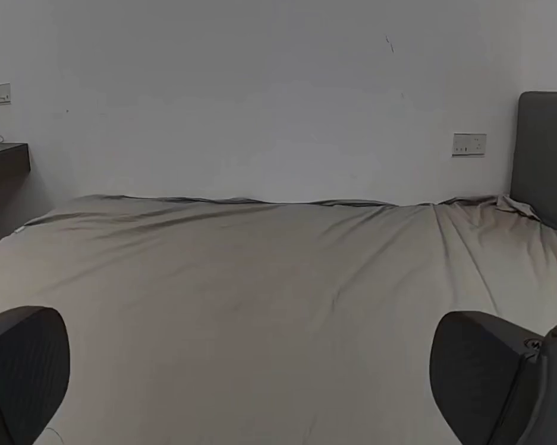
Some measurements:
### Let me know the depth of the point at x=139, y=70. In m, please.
It's 1.172 m away.

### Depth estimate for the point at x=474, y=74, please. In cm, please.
Roughly 118.1 cm from the viewpoint.

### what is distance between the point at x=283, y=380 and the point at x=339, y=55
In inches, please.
43.9 in or so.

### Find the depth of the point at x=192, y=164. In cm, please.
Its depth is about 132.3 cm.

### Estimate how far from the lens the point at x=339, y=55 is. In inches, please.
Looks like 45.8 in.

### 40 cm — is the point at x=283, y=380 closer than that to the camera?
No

